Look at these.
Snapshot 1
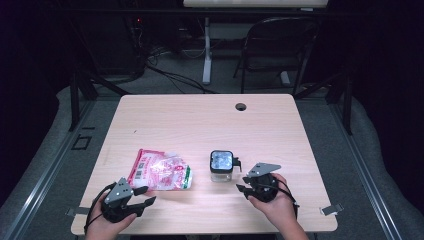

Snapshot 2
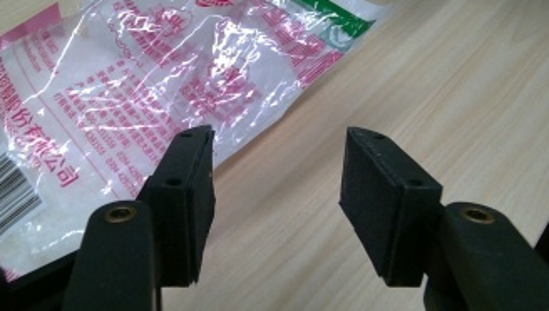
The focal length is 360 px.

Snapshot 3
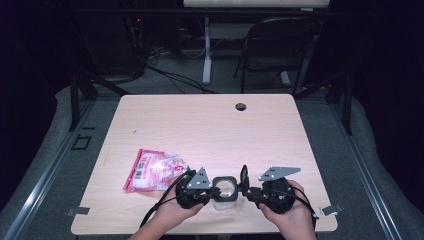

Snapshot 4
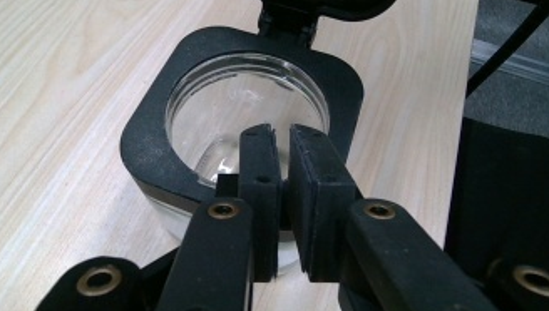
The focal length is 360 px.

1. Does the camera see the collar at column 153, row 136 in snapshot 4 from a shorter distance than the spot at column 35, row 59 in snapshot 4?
Yep.
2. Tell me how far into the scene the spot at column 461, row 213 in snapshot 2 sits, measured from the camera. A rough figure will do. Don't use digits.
Seventy-five millimetres.
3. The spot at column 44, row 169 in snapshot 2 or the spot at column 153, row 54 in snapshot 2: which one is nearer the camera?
The spot at column 44, row 169 in snapshot 2.
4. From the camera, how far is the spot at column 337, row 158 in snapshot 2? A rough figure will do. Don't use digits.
One hundred ninety-four millimetres.
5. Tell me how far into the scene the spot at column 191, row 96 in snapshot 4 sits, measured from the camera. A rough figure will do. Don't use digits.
One hundred twenty-four millimetres.
